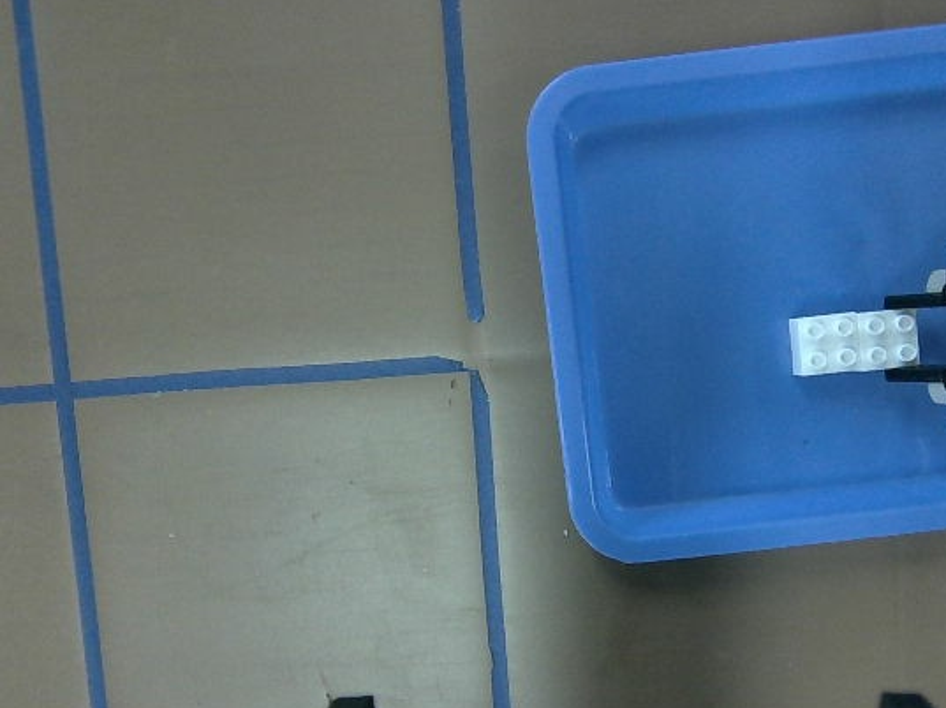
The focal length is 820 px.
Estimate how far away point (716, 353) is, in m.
0.468
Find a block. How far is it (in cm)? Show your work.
Position in the image: (855, 342)
Opposite edges: (792, 346), (916, 338)
Apparent size = sqrt((916 - 792)**2 + (346 - 338)**2) = 124 px
Actual size ~ 6.8 cm
Distance from the camera = focal length * actual size / apparent size = 820 * 6.8 / 124 = 45.0 cm
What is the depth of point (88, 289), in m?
0.469
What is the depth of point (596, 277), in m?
0.464
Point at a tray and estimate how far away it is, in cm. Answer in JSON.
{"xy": [705, 249], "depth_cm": 46.3}
